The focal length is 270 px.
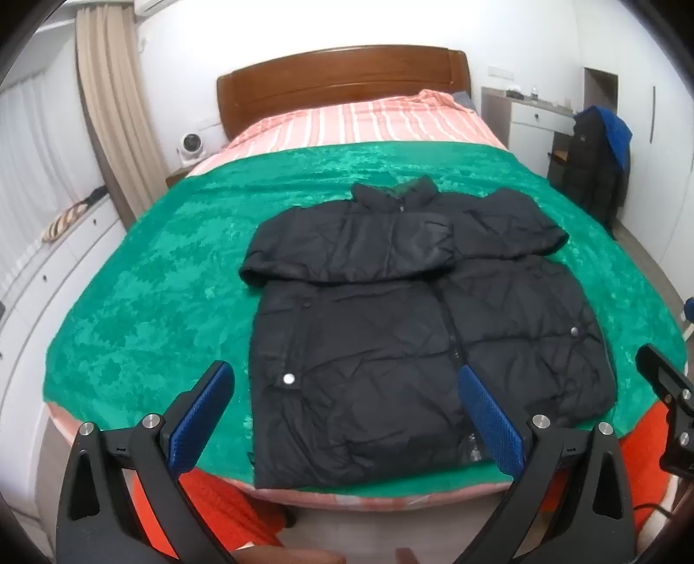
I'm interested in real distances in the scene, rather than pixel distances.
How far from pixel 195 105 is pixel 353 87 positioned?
1195mm

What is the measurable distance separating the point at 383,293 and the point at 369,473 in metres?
0.228

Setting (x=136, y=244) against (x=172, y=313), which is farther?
(x=136, y=244)

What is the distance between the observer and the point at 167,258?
0.520m

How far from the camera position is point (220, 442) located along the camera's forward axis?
23.8cm

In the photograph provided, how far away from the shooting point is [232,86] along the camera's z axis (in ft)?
4.372

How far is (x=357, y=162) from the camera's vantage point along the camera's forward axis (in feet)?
2.647

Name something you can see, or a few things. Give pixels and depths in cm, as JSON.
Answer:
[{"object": "wooden headboard", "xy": [343, 83], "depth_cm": 136.0}, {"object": "green blanket", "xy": [174, 269], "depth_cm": 48.6}, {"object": "bed", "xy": [347, 117], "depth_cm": 128.4}]

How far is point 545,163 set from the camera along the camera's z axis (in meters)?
1.307

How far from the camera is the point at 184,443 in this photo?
0.214ft

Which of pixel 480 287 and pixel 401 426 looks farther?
pixel 480 287

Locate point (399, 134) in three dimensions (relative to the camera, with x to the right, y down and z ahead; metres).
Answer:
(0.270, -0.768, 1.156)

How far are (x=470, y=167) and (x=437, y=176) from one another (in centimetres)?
15.8

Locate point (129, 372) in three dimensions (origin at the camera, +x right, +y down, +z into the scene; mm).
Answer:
(-343, 134, 301)

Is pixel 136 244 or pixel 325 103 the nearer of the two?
pixel 136 244

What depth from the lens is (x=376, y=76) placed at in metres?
1.323

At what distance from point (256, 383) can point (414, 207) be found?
419mm

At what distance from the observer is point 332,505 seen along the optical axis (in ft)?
0.752
